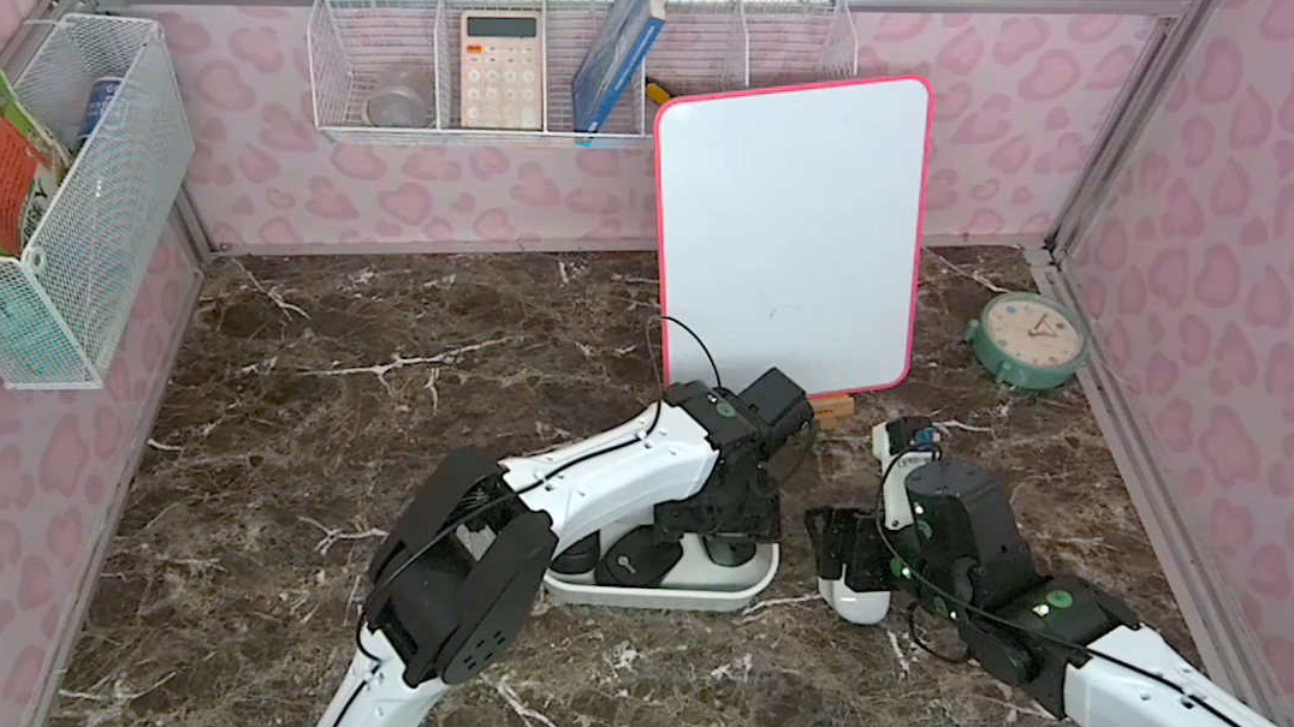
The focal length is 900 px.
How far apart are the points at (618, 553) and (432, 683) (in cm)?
36.9
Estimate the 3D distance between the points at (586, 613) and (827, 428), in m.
0.355
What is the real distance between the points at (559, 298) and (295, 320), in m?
0.343
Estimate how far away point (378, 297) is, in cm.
118.1
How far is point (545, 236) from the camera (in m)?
1.268
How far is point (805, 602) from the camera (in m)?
0.911
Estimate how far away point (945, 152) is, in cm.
115.8
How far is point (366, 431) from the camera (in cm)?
104.9
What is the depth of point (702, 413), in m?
0.710
